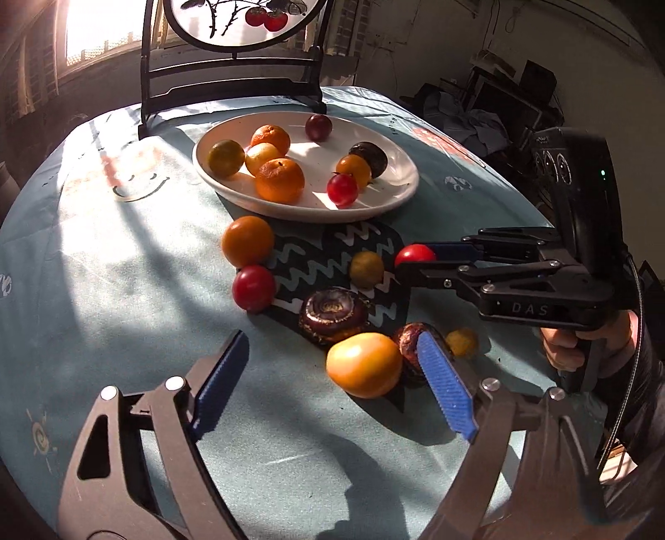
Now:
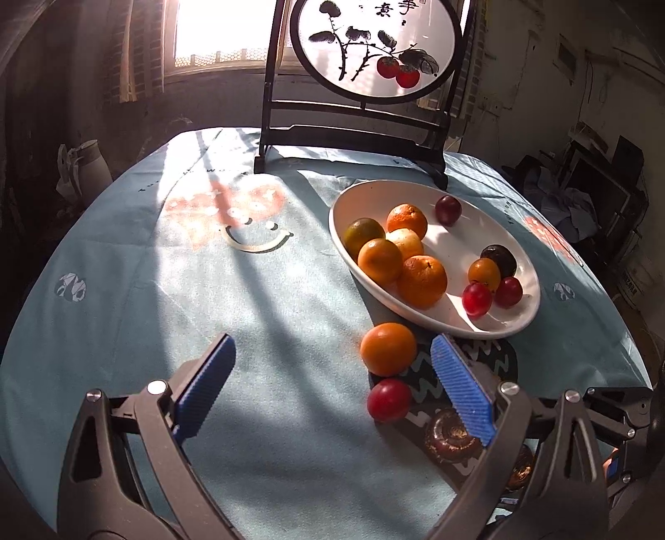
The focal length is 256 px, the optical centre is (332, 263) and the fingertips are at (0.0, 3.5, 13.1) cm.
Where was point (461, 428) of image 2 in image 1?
[335, 303]
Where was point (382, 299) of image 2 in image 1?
[243, 204]
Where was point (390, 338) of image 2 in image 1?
[243, 228]
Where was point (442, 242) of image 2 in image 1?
[312, 154]
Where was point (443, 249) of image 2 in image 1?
[312, 159]
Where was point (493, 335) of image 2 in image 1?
[358, 214]
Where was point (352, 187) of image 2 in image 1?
[219, 125]
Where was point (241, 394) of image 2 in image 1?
[129, 314]
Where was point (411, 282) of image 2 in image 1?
[264, 181]
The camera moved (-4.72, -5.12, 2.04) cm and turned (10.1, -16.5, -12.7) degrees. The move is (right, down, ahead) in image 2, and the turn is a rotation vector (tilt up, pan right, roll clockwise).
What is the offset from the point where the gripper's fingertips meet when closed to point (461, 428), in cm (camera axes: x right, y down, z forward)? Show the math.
In image 1: (335, 303)
Lens distortion: too large to triangulate
Depth ≈ 12.7 cm
Right of the camera ≈ 8.5 cm
Down from the camera ≈ 10.9 cm
Offset = (right, down, depth) − fingertips = (8.5, 10.9, 12.7) − (0.0, 3.5, 13.1) = (8.5, 7.4, -0.4) cm
Is that point where the fingertips would close? no
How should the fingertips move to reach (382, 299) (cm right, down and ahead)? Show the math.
In image 1: (243, 204)
Lens distortion: too large to triangulate
Depth ≈ 18.3 cm
Right of the camera = (x − centre x) × depth ÷ focal length = (382 − 332) × 18.3 ÷ 256 = 3.6 cm
Down from the camera = (y − centre y) × depth ÷ focal length = (299 − 263) × 18.3 ÷ 256 = 2.6 cm
Offset = (right, down, depth) − fingertips = (3.6, 2.6, 18.3) − (0.0, 3.5, 13.1) = (3.6, -0.9, 5.2) cm
Is that point where the fingertips would close? no
